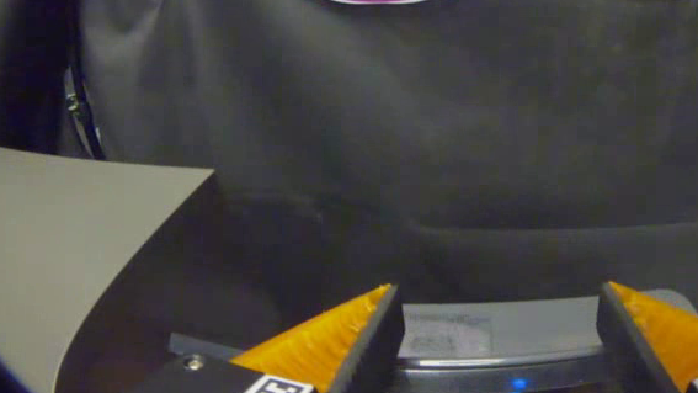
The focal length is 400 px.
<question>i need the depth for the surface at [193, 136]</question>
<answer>approx. 49.3 centimeters</answer>
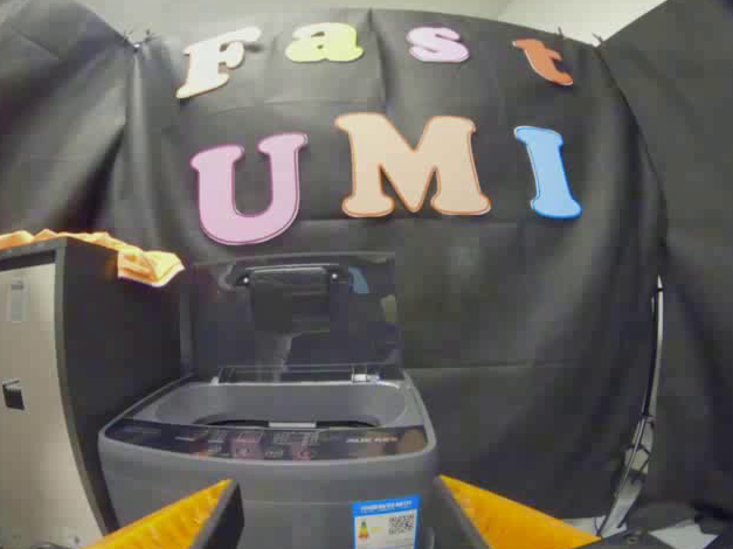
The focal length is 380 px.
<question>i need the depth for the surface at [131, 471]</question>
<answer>approx. 26.4 centimeters</answer>
